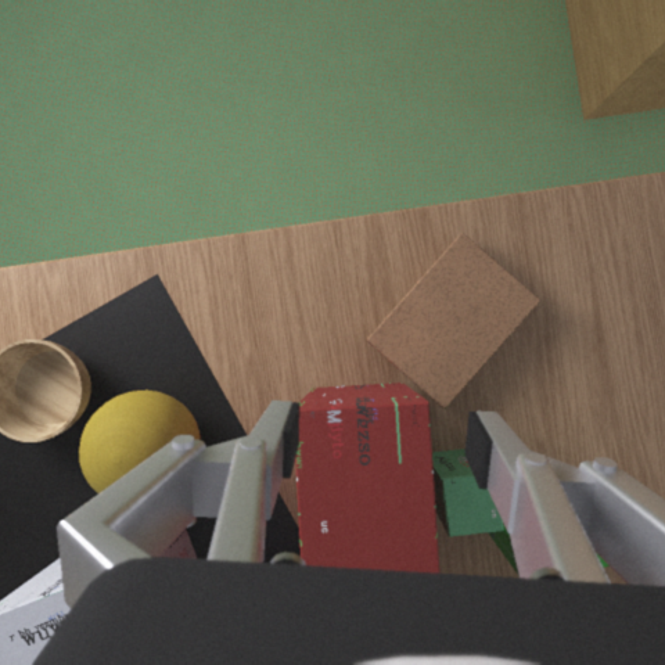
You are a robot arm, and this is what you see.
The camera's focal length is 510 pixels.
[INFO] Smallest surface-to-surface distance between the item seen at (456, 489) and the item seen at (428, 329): 1.1 in
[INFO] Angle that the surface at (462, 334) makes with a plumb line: 90°
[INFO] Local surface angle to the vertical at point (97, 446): 66°
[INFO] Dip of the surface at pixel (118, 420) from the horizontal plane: 37°
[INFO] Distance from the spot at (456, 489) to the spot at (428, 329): 3.9 in
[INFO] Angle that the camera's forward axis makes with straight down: 3°
